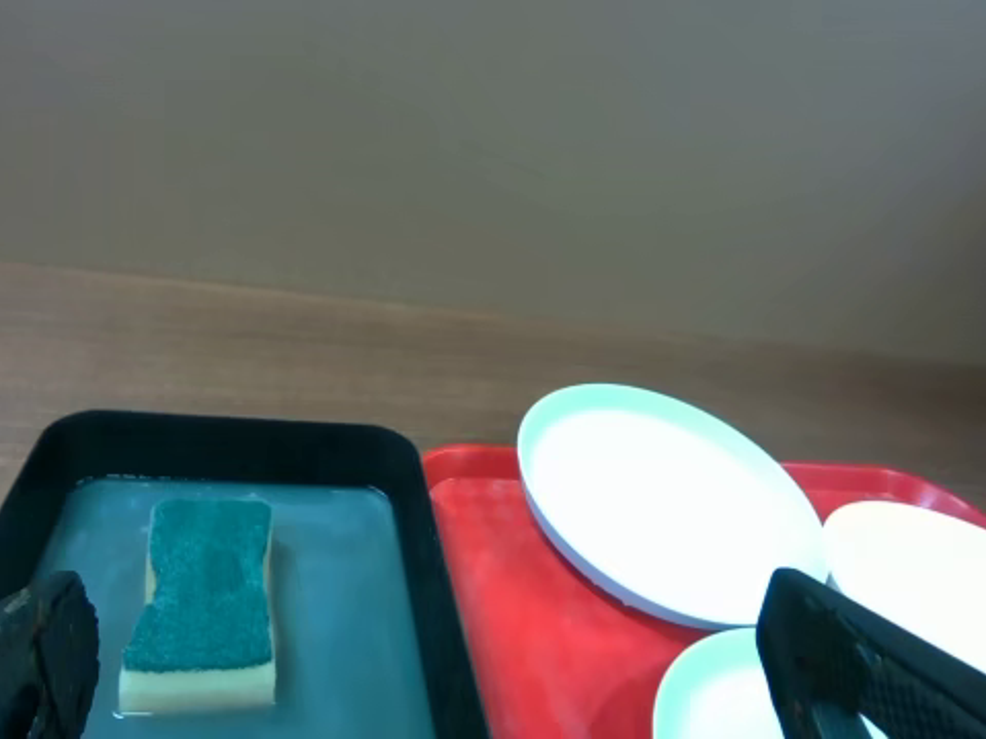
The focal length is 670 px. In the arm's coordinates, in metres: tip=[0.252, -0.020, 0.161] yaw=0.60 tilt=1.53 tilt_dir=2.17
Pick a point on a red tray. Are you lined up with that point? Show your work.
Red tray: at (531, 596)
Going straight down, the gripper lands: below the picture
Error right in the picture ≈ 0.085 m
Error up in the picture ≈ 0.173 m
Picture right, in the arm's axes = (cos(yaw), sin(yaw)) = (cos(0.60), sin(0.60)) = (0.825, 0.565)
Picture up, in the arm's axes = (-sin(yaw), cos(yaw)) = (-0.565, 0.825)
Move = error right * picture right + error up * picture up = 0.085 * (0.825, 0.565) + 0.173 * (-0.565, 0.825) = (-0.028, 0.191) m
Target = tip + move = (0.252, -0.020) + (-0.028, 0.191) = (0.224, 0.171) m
Length of the move = sqrt((-0.028)^2 + 0.191^2) = 0.193 m
Lined up (within 0.02 m)? 0.193 >= 0.02, so no
